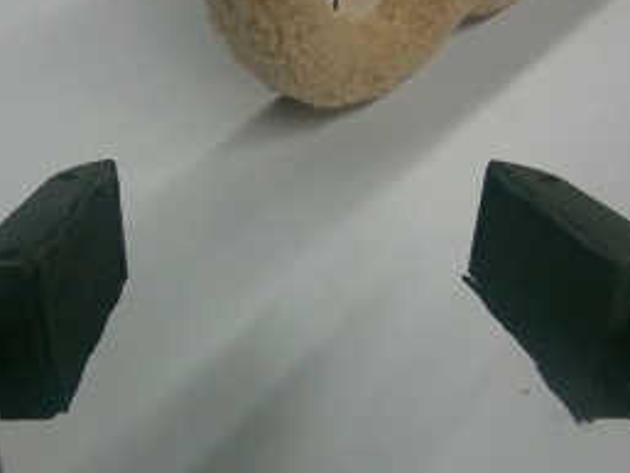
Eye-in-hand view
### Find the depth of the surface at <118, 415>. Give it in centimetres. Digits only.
12.6

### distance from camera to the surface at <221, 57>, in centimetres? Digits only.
19.4

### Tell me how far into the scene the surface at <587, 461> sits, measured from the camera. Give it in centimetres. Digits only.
14.7

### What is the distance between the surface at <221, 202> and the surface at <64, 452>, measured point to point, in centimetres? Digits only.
8.0

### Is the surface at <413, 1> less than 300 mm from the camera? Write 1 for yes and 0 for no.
1

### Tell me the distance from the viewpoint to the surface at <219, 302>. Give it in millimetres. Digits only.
146

